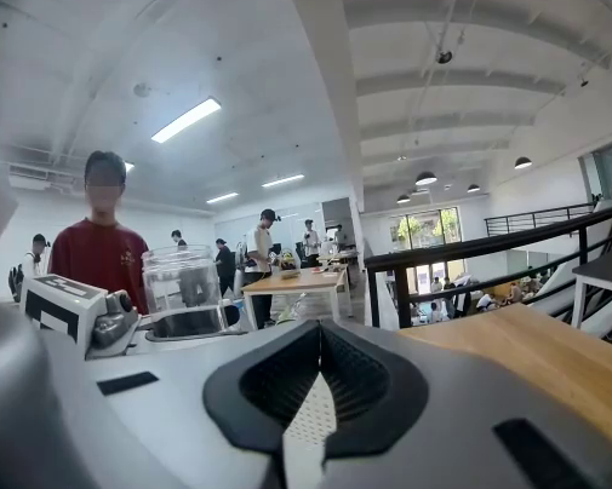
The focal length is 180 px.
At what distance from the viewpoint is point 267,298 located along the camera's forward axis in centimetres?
248.4

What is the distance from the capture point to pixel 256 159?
4.70 metres

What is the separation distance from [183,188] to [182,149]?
2.22 metres

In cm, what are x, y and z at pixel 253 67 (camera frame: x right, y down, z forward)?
(-79.2, -248.1, 190.5)

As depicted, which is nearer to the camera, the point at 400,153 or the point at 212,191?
the point at 400,153

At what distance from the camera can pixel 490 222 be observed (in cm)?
485.5

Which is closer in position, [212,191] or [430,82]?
[430,82]

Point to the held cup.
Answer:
(178, 286)

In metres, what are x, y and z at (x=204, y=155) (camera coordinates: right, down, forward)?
(-2.587, -2.184, 4.018)

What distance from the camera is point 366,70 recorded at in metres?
2.12

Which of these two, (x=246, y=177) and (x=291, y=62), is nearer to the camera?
(x=291, y=62)

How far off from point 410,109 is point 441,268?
5.53 meters

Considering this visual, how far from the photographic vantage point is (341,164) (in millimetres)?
5169

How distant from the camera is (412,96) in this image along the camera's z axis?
258.8 centimetres

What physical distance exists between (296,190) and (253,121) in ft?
8.65

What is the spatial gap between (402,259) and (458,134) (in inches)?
218.82

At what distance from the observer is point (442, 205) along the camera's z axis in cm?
541.4

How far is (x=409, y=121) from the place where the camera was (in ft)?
11.06
